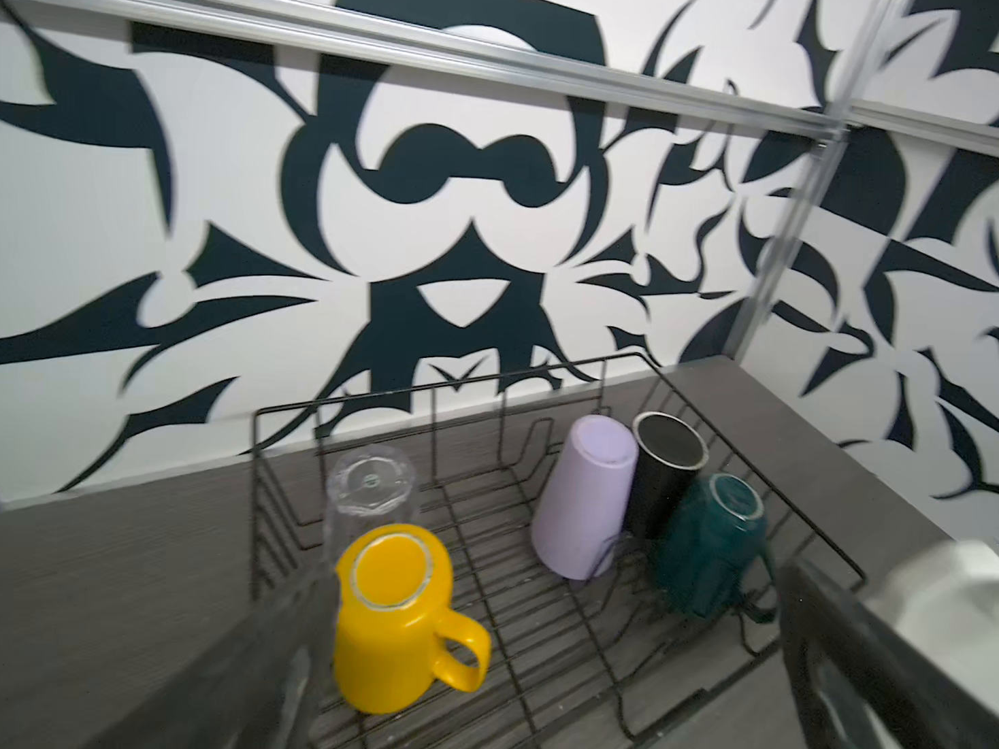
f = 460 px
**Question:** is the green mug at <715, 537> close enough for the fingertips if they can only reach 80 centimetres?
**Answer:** Yep.

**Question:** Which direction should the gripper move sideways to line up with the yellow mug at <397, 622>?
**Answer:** Left.

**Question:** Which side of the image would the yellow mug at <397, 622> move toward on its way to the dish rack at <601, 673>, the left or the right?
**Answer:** Right.

